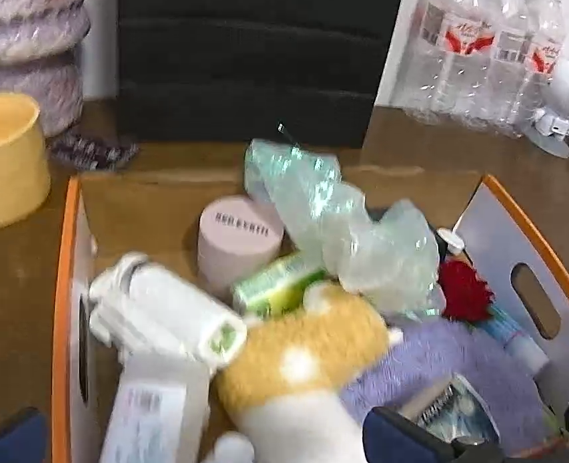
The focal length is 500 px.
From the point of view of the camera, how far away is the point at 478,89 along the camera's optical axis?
60.1 cm

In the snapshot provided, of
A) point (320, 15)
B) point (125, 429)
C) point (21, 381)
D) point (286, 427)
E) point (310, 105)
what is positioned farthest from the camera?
point (310, 105)

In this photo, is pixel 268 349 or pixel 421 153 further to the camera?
pixel 421 153

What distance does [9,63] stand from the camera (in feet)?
1.264

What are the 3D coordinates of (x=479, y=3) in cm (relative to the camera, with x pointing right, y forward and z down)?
(24.1, 52.6, -27.6)

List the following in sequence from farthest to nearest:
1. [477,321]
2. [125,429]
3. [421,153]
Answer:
[421,153], [477,321], [125,429]

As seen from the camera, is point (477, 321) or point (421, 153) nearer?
point (477, 321)

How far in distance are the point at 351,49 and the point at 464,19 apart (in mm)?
177

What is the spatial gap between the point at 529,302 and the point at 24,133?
0.406m

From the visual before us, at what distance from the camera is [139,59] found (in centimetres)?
42.5

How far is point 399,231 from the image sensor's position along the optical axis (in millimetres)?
246

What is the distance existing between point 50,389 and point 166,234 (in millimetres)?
133

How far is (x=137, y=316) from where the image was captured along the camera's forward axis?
0.245m

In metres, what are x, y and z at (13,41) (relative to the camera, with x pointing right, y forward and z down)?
(-0.230, 0.371, -0.176)

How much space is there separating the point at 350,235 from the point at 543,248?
19.4 centimetres

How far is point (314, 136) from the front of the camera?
0.515 metres

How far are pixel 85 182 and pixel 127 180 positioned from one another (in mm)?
29

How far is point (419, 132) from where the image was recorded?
0.595 meters

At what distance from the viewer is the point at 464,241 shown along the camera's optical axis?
1.400 feet

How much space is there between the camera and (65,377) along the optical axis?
0.657ft

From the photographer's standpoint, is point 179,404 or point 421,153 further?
point 421,153

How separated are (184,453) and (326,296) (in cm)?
12.1

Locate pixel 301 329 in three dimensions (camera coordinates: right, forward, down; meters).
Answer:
(0.010, 0.259, 0.051)
